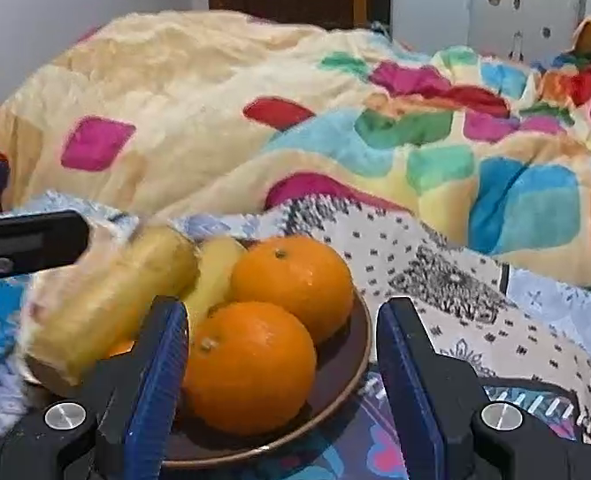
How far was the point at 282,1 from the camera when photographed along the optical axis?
8.493 ft

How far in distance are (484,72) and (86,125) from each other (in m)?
0.72

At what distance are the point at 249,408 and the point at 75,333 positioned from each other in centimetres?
8.4

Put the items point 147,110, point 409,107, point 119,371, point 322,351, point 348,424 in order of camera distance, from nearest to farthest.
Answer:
point 119,371 < point 348,424 < point 322,351 < point 147,110 < point 409,107

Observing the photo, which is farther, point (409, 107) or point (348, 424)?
point (409, 107)

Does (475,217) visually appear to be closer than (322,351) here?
No

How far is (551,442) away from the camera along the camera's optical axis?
0.239ft

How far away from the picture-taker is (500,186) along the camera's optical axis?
0.55m

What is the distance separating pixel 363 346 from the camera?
0.923ft

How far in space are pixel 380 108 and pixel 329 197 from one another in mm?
340

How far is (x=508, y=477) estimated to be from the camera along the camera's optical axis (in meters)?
0.07

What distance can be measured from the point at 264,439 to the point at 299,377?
3.5 cm

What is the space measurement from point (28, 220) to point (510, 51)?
5.494ft

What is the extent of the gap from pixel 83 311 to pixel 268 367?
89mm

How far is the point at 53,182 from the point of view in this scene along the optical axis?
0.64m

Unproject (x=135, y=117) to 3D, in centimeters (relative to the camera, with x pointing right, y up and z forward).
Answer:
(-20.6, 15.6, 67.3)

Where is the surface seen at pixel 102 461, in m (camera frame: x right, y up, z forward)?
(-0.028, -0.033, 0.073)

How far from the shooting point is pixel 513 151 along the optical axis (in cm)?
58.3

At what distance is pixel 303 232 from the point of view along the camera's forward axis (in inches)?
18.04

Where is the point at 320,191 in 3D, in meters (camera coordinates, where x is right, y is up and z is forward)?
(0.023, 0.044, 0.493)

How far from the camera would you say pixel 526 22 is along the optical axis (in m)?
1.47

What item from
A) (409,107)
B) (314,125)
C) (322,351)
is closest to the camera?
(322,351)

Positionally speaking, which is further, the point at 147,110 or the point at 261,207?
the point at 147,110
